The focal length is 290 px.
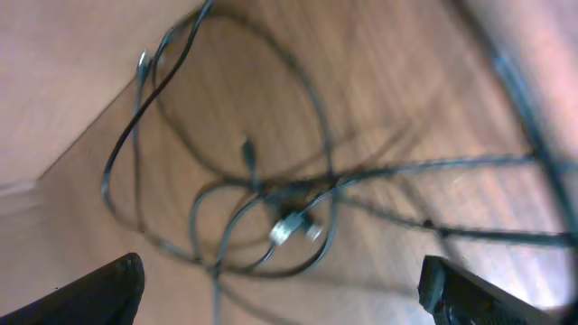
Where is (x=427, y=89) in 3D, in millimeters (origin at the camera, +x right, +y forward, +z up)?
(73, 151, 37)

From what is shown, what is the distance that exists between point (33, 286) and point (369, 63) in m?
0.57

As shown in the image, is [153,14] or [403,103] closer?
[403,103]

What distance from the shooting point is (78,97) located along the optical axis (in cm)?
28.0

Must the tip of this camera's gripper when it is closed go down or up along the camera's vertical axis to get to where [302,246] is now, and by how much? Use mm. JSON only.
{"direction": "down", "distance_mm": 30}

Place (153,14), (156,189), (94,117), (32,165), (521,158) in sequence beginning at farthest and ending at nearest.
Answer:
(32,165) → (94,117) → (156,189) → (153,14) → (521,158)

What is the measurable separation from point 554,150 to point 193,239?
0.28m

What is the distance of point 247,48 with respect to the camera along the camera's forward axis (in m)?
0.20

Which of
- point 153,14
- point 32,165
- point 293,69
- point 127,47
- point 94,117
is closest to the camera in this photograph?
point 293,69

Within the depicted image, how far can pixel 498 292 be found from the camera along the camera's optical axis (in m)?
0.07

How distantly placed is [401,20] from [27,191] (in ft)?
1.91

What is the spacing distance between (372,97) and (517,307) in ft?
0.41

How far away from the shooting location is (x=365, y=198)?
0.604 feet

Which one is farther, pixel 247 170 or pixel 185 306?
pixel 185 306

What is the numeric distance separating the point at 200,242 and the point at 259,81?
0.17 metres

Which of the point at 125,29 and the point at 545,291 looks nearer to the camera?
the point at 545,291

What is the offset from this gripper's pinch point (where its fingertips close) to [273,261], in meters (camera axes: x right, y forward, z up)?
(-0.011, 0.147, -0.048)

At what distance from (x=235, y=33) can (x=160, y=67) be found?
0.09m

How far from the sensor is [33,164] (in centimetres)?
40.5

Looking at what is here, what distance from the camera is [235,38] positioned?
207 millimetres

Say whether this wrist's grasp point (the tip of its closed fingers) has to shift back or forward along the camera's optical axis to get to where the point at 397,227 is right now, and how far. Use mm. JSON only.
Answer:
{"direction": "forward", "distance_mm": 83}

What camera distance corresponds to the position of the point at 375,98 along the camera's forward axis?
166mm

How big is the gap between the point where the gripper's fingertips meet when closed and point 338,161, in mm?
105

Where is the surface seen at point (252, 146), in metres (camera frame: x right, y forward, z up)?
(-0.026, 0.223, 0.011)

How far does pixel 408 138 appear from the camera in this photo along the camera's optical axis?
161 millimetres

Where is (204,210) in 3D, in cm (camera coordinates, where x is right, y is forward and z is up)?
(-7.6, 27.3, -4.6)

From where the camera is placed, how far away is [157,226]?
12.82 inches
